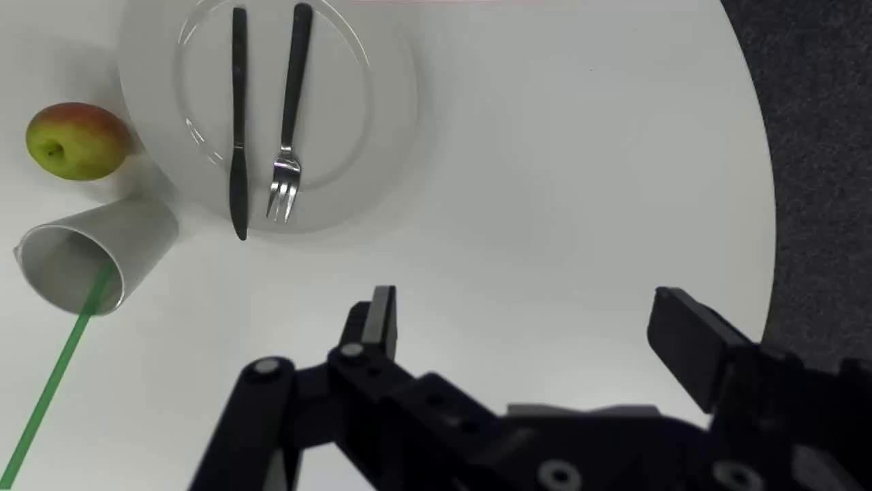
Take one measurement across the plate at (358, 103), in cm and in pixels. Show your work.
Physical span: about 24.8 cm
Edge pixels: (131, 116), (416, 116)
Apparent span = 416 - 131 = 285 px
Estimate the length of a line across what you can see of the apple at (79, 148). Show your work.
Physical span: about 6.6 cm
Edge pixels: (79, 102), (79, 180)
Apparent span = 180 - 102 = 78 px
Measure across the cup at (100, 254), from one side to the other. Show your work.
Physical span: about 8.7 cm
Edge pixels: (87, 211), (117, 308)
Apparent span = sqrt((117 - 87)^2 + (308 - 211)^2) = 102 px
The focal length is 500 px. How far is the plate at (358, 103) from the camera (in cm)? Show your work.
Distance from the camera = focal length * physical span / apparent span = 500 * 24.8 / 285 = 43.5 cm
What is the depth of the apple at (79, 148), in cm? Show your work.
Distance from the camera = focal length * physical span / apparent span = 500 * 6.6 / 78 = 42.3 cm
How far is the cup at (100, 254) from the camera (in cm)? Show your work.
Distance from the camera = focal length * physical span / apparent span = 500 * 8.7 / 102 = 42.6 cm
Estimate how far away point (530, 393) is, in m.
0.580
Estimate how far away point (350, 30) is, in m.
0.412
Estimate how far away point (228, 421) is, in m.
0.095
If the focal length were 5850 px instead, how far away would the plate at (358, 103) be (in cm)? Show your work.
Distance from the camera = focal length * physical span / apparent span = 5850 * 24.8 / 285 = 509.1 cm
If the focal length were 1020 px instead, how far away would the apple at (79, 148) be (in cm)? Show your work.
Distance from the camera = focal length * physical span / apparent span = 1020 * 6.6 / 78 = 86.3 cm
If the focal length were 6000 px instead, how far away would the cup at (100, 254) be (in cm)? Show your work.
Distance from the camera = focal length * physical span / apparent span = 6000 * 8.7 / 102 = 511.8 cm
